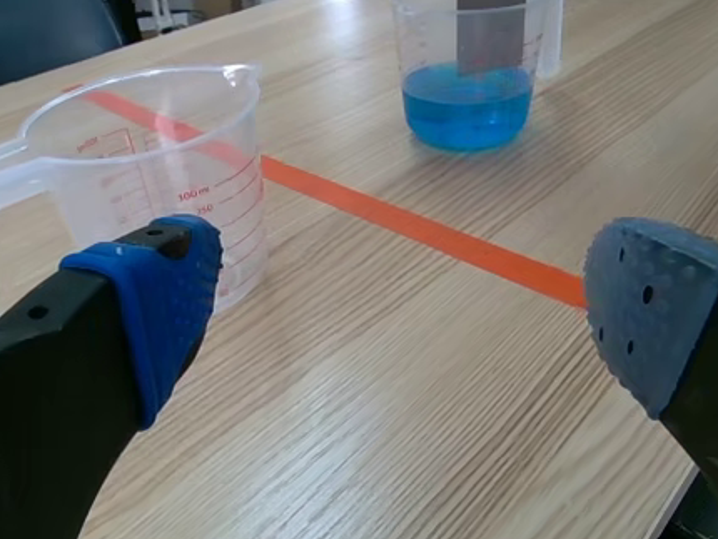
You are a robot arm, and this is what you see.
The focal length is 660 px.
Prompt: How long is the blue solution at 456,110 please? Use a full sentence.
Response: The estimate for the length of the blue solution at 456,110 is 73 mm.

